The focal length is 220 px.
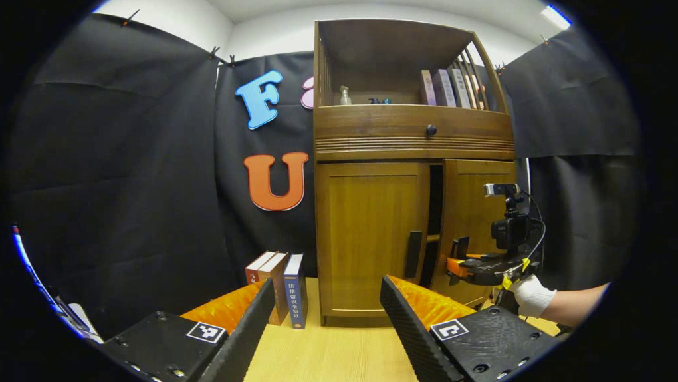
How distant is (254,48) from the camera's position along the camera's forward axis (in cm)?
97.3

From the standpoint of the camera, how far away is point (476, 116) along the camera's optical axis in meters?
0.457

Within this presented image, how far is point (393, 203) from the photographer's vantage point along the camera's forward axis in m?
0.501

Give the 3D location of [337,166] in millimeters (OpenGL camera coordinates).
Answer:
(-4, 67, -499)

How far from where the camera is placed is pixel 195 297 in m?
0.707

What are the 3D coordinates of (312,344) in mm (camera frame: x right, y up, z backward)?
(-73, -522, -477)

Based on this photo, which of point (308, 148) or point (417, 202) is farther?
point (308, 148)

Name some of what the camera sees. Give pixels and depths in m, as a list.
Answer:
- shoe cabinet (406, 138): 0.481 m

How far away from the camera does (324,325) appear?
57.3 cm

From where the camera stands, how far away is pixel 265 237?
1.023 meters

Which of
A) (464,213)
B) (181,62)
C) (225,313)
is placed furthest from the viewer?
(181,62)

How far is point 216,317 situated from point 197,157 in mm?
988

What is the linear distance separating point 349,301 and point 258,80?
1.206 metres

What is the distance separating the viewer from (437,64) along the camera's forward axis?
2.355 ft

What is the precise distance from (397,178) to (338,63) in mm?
668

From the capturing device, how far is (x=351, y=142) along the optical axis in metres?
0.492

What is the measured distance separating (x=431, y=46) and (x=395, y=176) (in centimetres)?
64.7
